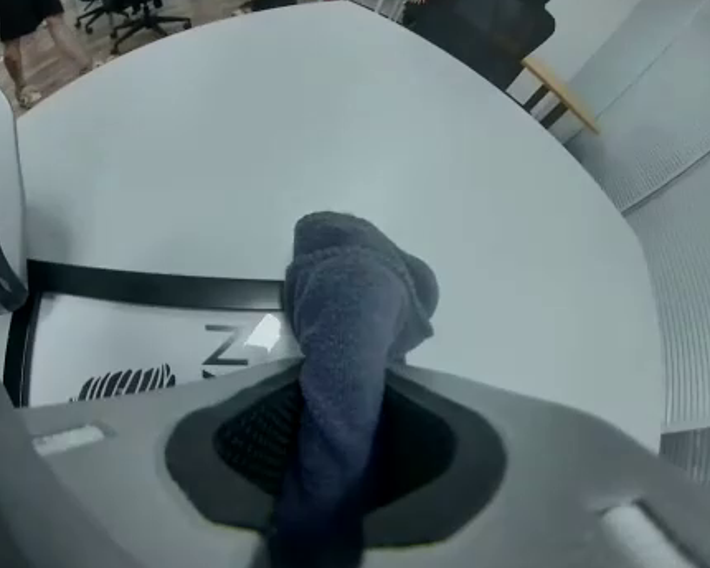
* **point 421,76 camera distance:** 0.294 m.
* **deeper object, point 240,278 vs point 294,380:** Point 240,278.
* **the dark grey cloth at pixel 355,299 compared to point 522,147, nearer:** The dark grey cloth at pixel 355,299.
